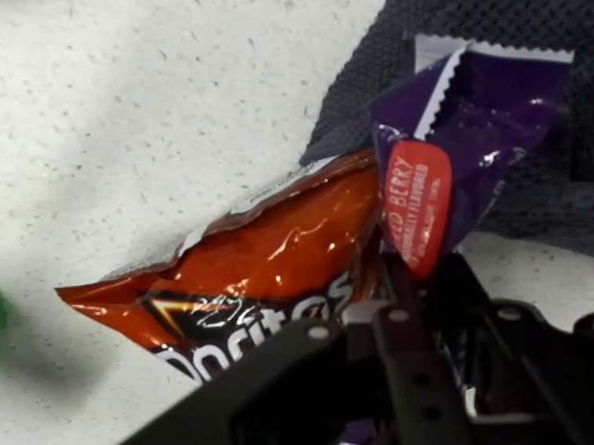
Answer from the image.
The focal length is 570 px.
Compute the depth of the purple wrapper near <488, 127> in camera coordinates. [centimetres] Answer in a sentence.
The camera is separated from the purple wrapper near <488, 127> by 13.7 centimeters.
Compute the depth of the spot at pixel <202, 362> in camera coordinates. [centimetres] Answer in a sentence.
As far as I can tell, the spot at pixel <202, 362> is 20.0 centimeters from the camera.
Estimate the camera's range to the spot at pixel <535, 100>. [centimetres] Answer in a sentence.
The camera depth at the spot at pixel <535, 100> is 13.4 centimeters.
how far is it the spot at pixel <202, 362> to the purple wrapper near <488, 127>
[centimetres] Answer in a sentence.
Between the spot at pixel <202, 362> and the purple wrapper near <488, 127>, the distance is 12.5 centimeters.
